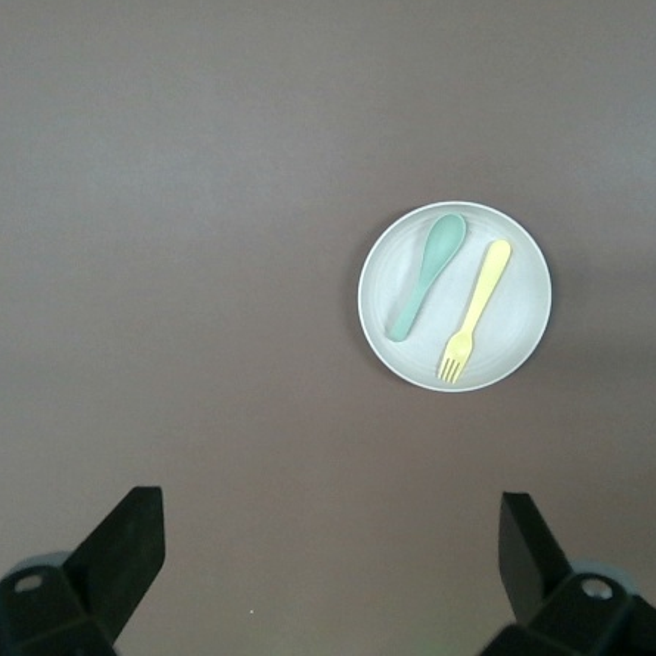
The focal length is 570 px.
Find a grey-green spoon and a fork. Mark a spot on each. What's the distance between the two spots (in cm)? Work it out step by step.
Grey-green spoon: at (447, 235), depth ≈ 59.0 cm
Fork: at (457, 350), depth ≈ 61.4 cm
Gap in the image plane ≈ 12.1 cm
Depth gap = 61.4 - 59.0 = 2.4 cm
Distance = √(gap in the image plane² + depth gap²) = √(12.1² + 2.4²) = 12.3 cm
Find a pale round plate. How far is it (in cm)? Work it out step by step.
Pixel: (513, 323)
Edges: (358, 297), (550, 297)
Apparent size = 550 - 358 = 192 px
Physical size ≈ 20.0 cm
Distance from the camera = focal length · physical size / apparent size = 570 · 20.0 / 192 = 59.4 cm
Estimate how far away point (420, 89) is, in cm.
58.2
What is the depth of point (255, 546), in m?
0.664
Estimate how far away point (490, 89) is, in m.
0.581
